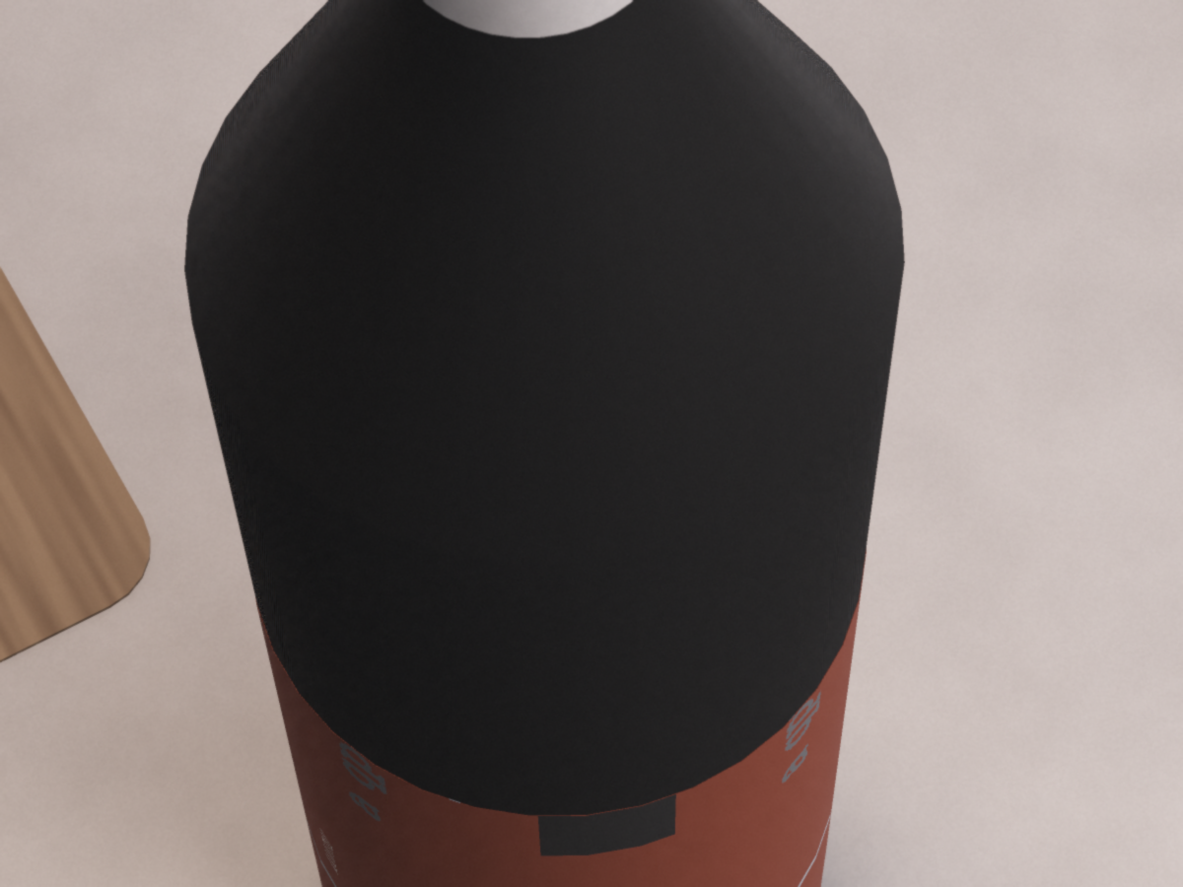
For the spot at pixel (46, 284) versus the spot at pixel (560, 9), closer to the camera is the spot at pixel (560, 9).
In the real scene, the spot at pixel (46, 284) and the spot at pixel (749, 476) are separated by 0.320 metres, point to point.
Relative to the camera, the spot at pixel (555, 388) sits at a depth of 0.367 metres.
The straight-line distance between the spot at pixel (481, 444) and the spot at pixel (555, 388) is 0.012 metres.
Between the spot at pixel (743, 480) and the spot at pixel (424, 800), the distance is 0.094 metres.
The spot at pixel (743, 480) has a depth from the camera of 0.381 metres.
